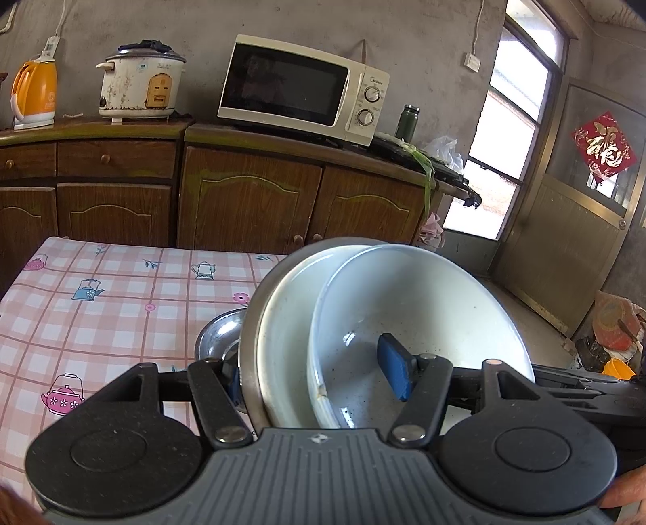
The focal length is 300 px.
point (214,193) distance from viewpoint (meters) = 0.731
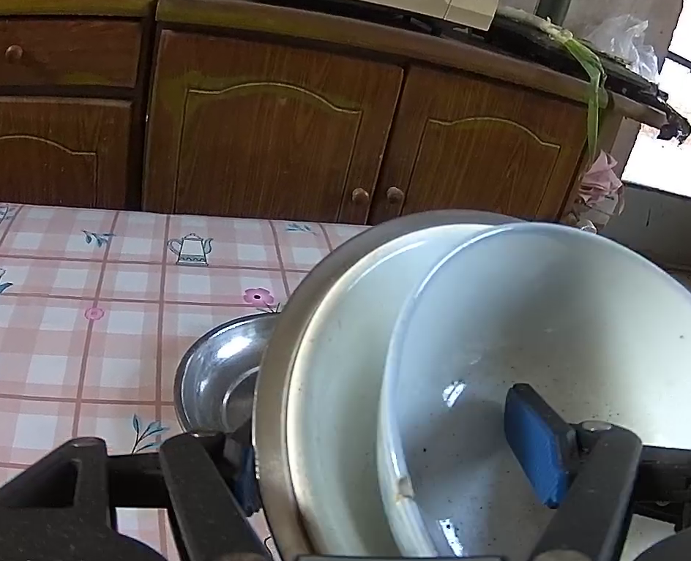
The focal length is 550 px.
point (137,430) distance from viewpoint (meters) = 0.384
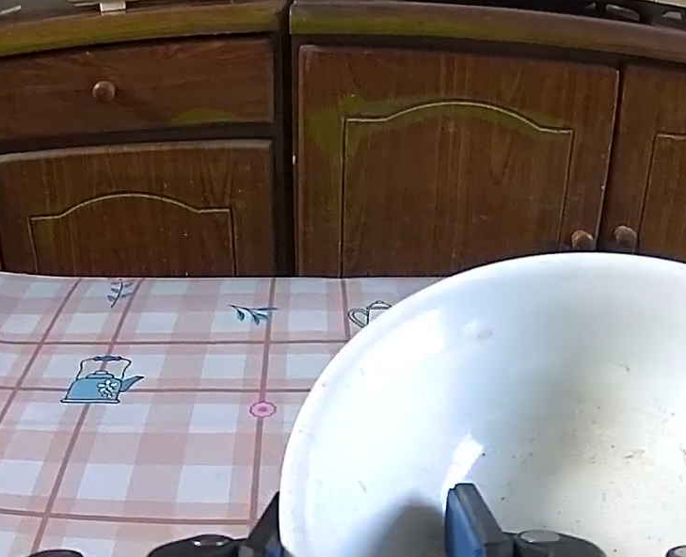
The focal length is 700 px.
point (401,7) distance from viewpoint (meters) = 0.724
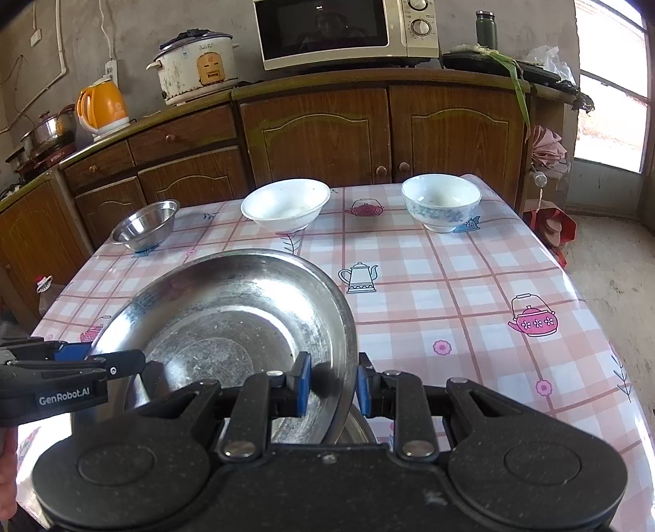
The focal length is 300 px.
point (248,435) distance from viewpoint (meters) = 0.061
